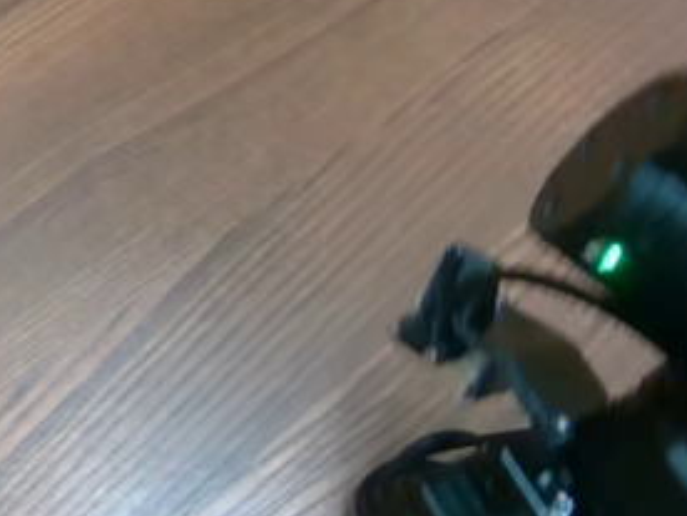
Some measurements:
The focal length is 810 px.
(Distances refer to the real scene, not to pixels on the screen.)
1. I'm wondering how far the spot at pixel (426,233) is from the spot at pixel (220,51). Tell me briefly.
Approximately 20.2 cm.
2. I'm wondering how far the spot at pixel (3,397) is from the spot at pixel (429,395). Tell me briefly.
Approximately 24.7 cm.
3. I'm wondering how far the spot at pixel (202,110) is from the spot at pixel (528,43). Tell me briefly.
Approximately 25.6 cm.
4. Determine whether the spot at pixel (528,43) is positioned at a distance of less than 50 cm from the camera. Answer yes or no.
no
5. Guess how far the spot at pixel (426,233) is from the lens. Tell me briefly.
Roughly 54.7 cm from the viewpoint.
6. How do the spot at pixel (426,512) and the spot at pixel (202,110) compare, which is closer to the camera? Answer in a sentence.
The spot at pixel (426,512) is the nearer one.
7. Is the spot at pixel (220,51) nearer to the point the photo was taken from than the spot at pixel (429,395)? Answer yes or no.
no
